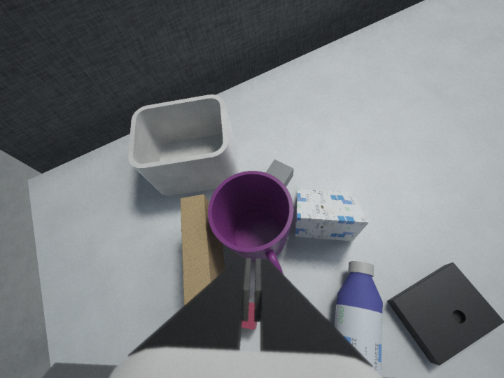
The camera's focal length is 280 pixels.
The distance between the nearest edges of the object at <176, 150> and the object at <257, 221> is 0.047 m.
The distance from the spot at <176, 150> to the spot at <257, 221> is 0.192 m.
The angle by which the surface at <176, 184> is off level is 90°.
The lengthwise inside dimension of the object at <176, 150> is 0.125 m.
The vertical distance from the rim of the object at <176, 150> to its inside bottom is 0.088 m.
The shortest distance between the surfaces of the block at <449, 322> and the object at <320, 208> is 0.083 m.
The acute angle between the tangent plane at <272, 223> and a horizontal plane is 0°.
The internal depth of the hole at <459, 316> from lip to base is 0.009 m.
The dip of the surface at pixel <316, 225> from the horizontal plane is 90°.
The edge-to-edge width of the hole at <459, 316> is 0.014 m.
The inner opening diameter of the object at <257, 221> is 0.087 m.
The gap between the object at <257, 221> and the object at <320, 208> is 0.006 m.
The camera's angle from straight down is 25°.
